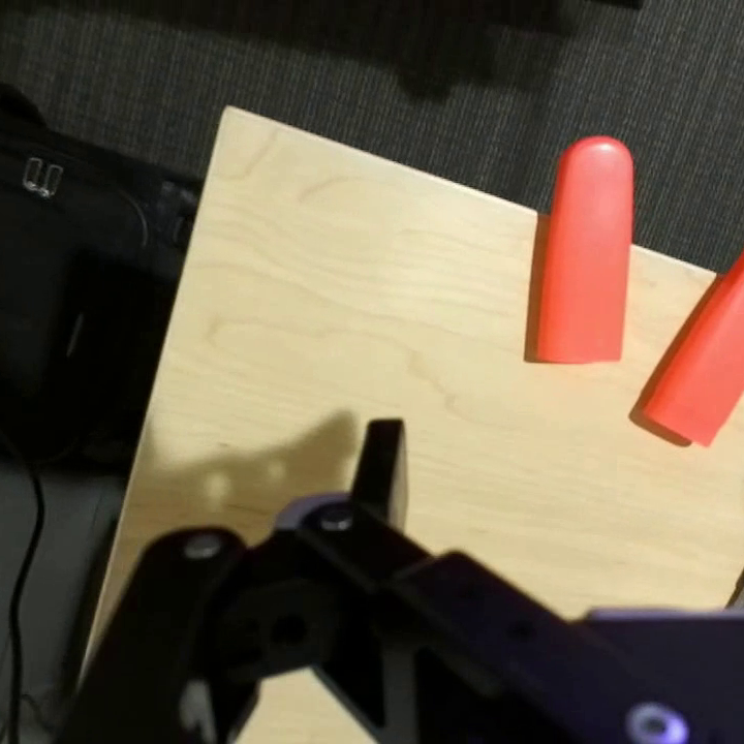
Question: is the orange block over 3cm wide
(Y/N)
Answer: Y

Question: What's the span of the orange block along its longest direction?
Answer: 10.8cm

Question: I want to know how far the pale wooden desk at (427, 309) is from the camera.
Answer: 36.9cm

